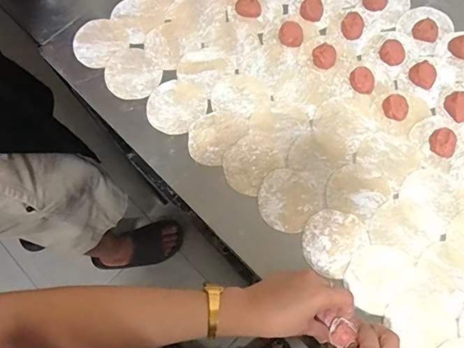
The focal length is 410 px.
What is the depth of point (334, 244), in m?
0.517
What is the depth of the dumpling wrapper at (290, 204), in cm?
53.5
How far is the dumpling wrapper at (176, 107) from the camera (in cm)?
58.6
